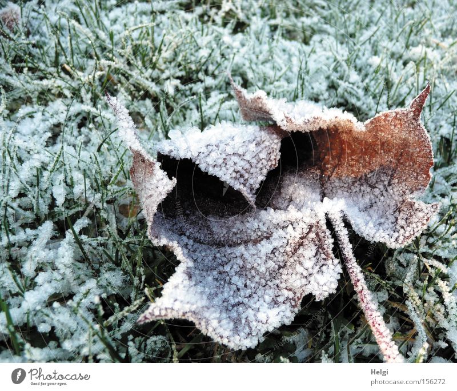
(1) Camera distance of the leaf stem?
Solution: about 197 millimetres
